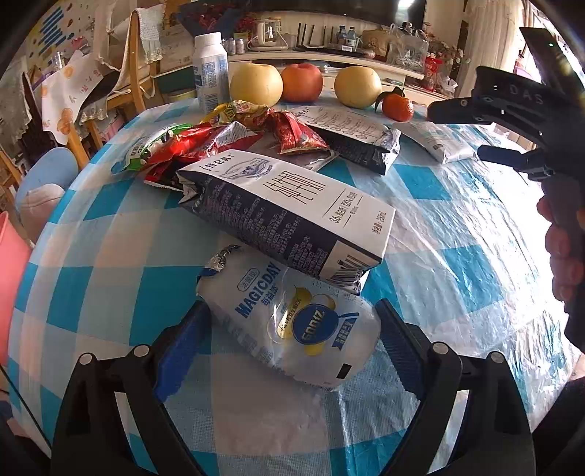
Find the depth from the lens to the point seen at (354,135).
199 mm, roughly.
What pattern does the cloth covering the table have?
It has a blue and white checked pattern.
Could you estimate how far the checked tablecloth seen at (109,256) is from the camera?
Looks like 134 mm.
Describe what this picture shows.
A black gripper reaches toward a pile of packets and boxes on a cloth-covered table, with a bottle and some fruit further back and another black device at the right.
